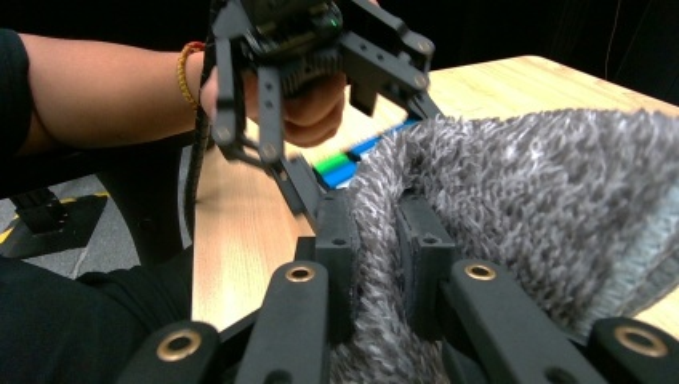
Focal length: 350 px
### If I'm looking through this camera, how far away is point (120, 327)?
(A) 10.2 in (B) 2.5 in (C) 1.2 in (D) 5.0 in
(A)

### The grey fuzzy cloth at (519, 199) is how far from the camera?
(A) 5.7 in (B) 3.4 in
(B)

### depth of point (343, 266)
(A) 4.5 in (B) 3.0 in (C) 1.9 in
(B)

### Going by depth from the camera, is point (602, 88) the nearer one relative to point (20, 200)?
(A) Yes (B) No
(A)

